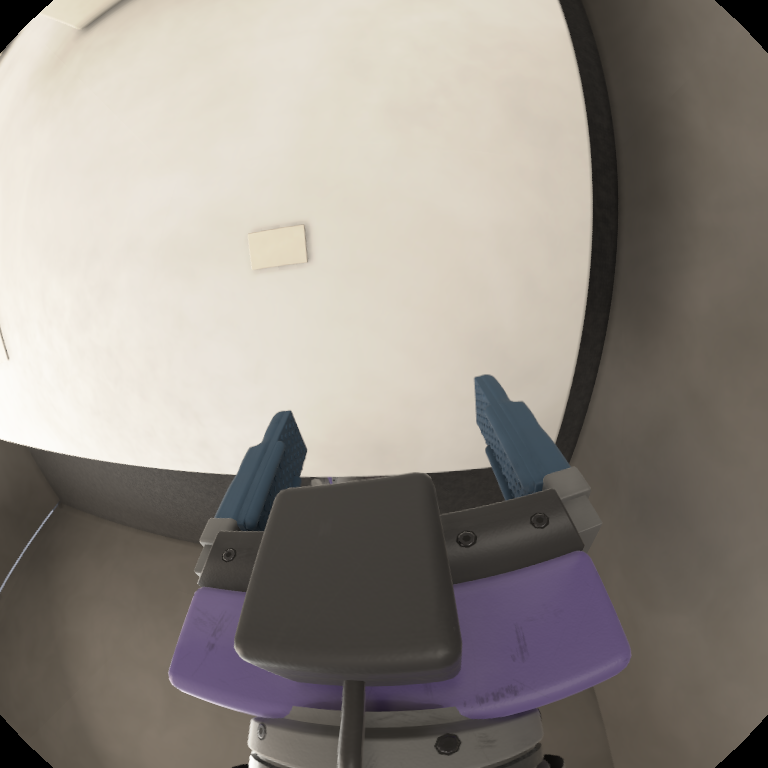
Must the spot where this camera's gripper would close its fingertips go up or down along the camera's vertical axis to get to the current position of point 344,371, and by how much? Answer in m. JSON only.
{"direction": "up", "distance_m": 0.033}

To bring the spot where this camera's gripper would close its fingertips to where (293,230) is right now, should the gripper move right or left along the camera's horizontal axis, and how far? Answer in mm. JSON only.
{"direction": "left", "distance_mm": 102}

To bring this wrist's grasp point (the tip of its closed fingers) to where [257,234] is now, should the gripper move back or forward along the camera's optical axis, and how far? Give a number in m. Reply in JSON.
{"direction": "forward", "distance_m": 0.143}

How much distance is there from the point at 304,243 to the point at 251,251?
0.065m

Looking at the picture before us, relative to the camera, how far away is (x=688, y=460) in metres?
0.642

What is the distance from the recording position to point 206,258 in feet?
1.018

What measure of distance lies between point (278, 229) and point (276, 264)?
1.62 inches

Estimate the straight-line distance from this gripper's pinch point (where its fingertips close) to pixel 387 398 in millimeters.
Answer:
245

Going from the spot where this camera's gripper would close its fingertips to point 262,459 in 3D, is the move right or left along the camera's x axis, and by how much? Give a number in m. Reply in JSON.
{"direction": "left", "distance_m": 0.052}

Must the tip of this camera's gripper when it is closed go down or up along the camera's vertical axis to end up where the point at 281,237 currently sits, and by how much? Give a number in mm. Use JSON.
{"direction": "up", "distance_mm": 182}

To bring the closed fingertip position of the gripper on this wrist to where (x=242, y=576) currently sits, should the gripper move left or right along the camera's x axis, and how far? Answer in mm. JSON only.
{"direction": "left", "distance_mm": 36}

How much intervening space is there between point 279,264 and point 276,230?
0.040 meters

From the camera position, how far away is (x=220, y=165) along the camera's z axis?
0.259 metres

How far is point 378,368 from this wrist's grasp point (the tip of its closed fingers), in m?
0.228

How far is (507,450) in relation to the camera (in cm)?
9.9

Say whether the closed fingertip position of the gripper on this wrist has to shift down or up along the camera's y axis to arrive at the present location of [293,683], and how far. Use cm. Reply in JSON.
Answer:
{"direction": "down", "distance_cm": 3.8}

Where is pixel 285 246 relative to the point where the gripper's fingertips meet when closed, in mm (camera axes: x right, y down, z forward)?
(-112, -172, 151)

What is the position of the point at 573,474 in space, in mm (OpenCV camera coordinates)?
(57, 27, 77)

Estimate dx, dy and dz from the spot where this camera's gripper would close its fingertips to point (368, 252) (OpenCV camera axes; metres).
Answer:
(-0.018, -0.163, 0.161)

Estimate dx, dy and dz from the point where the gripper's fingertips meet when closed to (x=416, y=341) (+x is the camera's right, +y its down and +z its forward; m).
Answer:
(0.039, -0.068, 0.210)
